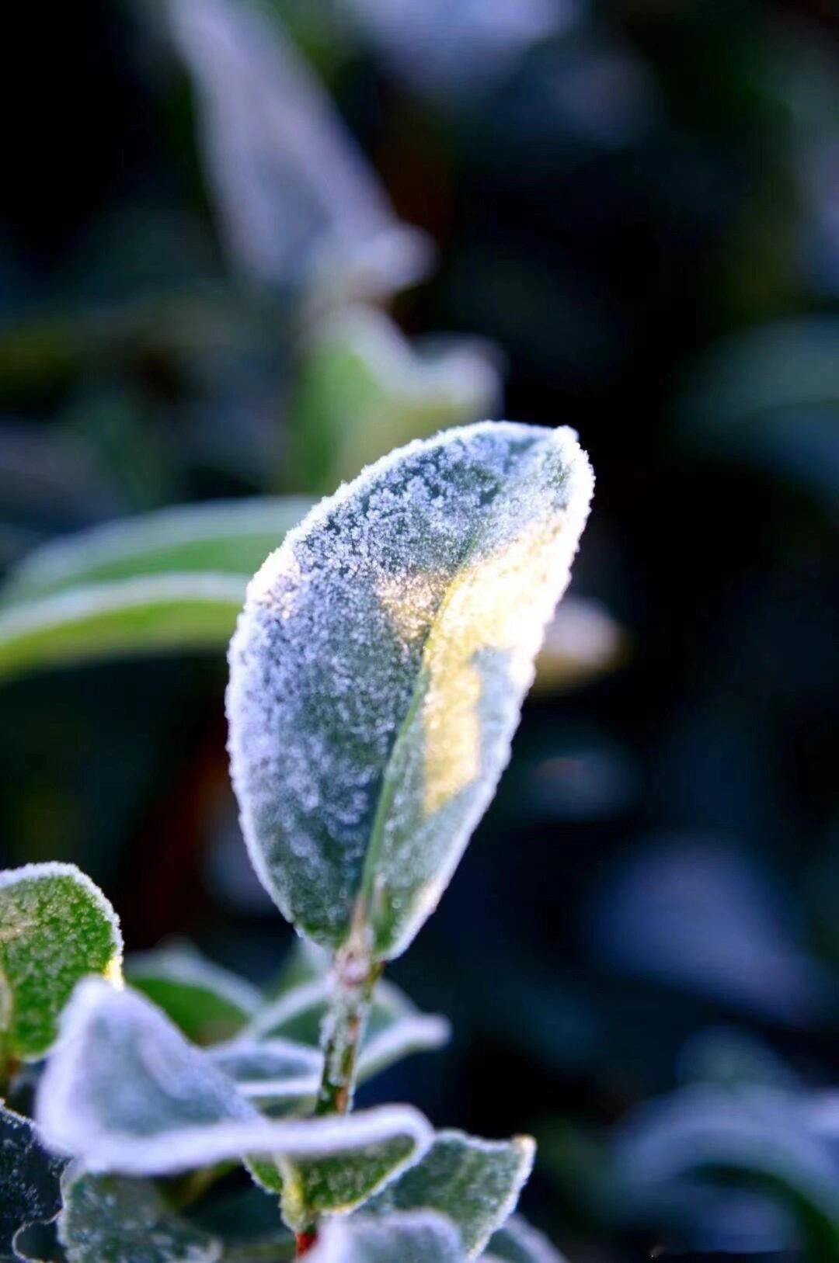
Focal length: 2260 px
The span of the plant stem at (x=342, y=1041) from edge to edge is 0.3 cm.
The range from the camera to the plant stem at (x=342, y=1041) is 17.9 cm.
